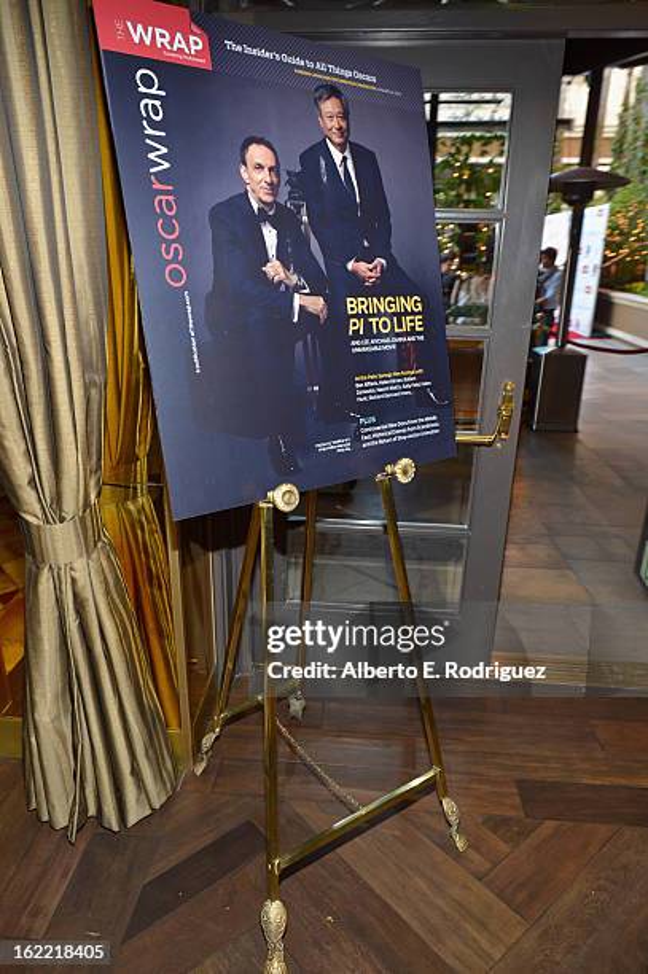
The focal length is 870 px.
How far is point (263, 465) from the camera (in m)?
1.420
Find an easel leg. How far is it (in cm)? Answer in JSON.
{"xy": [271, 764], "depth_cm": 147.6}
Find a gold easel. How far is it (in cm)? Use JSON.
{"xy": [266, 697], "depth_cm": 144.8}
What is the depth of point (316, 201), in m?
1.451
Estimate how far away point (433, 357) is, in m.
1.625
